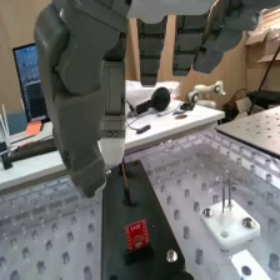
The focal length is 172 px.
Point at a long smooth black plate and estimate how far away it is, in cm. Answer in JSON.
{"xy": [112, 215], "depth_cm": 20.0}
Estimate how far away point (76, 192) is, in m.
0.283
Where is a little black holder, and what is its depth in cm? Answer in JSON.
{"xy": [139, 255], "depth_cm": 14.7}
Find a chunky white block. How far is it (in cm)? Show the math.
Position in the image: (230, 224)
Opposite edges: (211, 233), (242, 209)
Apparent span = sqrt((242 - 211)^2 + (233 - 209)^2) = 39 px
Physical span: about 3.9 cm
Distance from the camera = focal length * physical span / apparent span = 172 * 3.9 / 39 = 17.2 cm
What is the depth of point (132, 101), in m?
1.066
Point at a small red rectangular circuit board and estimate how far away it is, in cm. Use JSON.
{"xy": [138, 234], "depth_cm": 15.0}
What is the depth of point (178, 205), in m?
0.206
